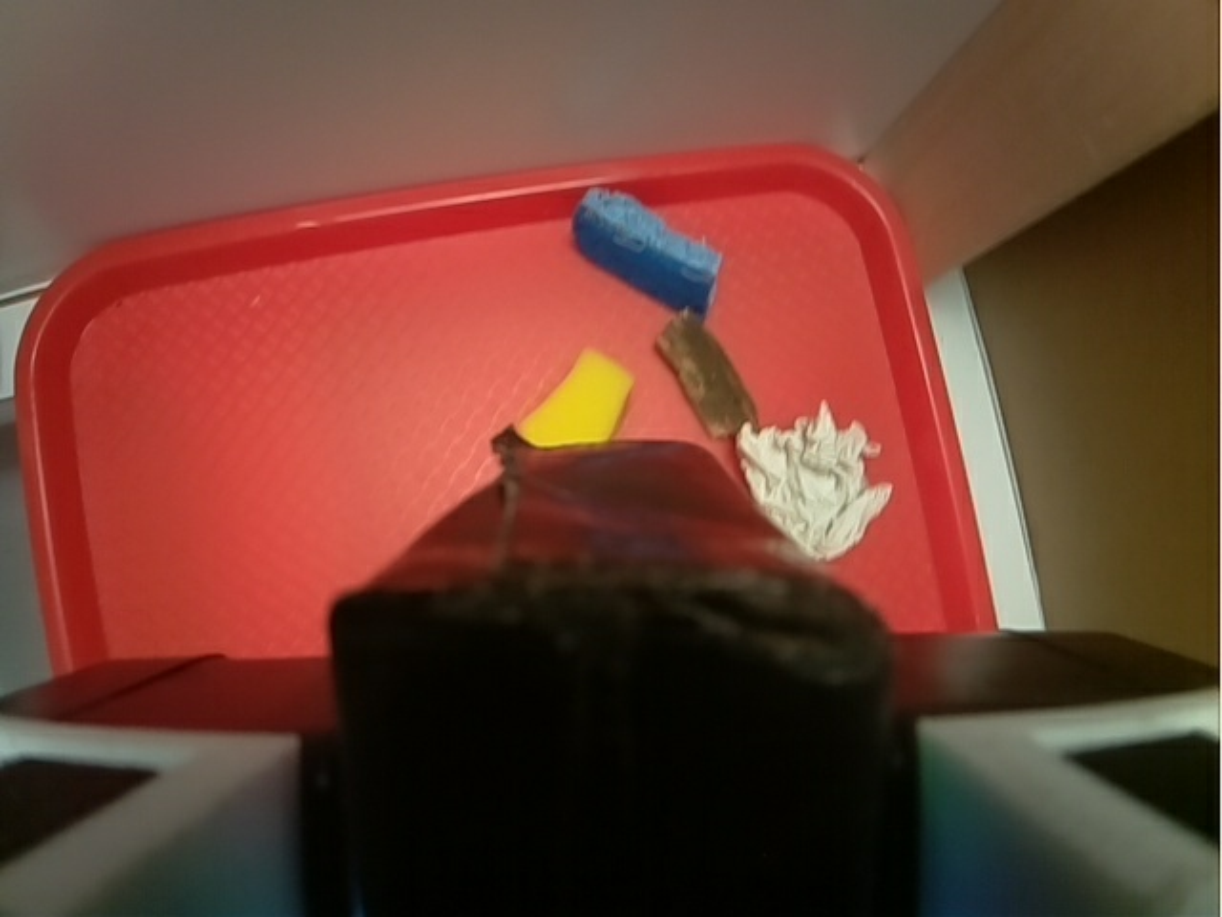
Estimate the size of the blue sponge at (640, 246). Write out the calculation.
Physical span ≈ 7.1 cm
Opposite edges: (577, 208), (713, 290)
Span in the image = √((713 - 577)² + (290 - 208)²) = 159 px
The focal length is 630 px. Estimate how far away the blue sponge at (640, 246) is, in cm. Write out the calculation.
Distance = focal length × physical span / span in the image = 630 × 7.1 / 159 = 28.1 cm
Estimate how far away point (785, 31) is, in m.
0.234
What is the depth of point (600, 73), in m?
0.241
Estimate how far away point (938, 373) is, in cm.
30.6
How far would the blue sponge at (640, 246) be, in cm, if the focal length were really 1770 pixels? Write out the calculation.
Distance = focal length × physical span / span in the image = 1770 × 7.1 / 159 = 79.0 cm
